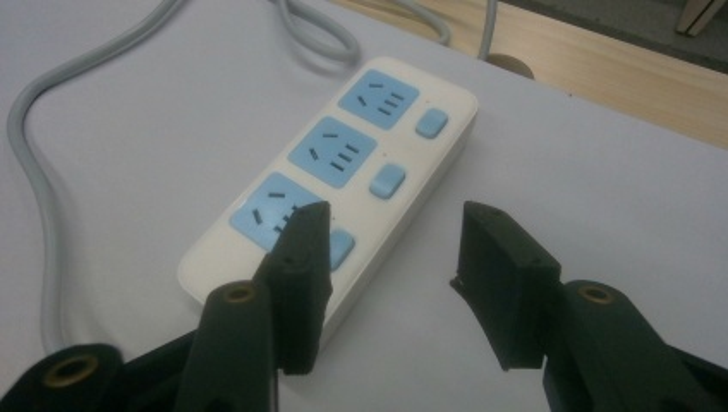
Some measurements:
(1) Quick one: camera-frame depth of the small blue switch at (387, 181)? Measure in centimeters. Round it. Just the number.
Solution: 18
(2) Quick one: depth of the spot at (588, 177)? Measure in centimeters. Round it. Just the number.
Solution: 21
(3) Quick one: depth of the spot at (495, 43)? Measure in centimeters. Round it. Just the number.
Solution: 29
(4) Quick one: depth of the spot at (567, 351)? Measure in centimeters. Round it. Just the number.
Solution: 7
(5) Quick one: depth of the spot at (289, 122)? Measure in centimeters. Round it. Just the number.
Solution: 24
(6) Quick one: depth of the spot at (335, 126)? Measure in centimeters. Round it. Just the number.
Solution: 19
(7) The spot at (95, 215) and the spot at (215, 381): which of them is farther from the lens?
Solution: spot at (95, 215)
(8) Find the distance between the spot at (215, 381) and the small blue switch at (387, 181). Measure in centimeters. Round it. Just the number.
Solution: 13
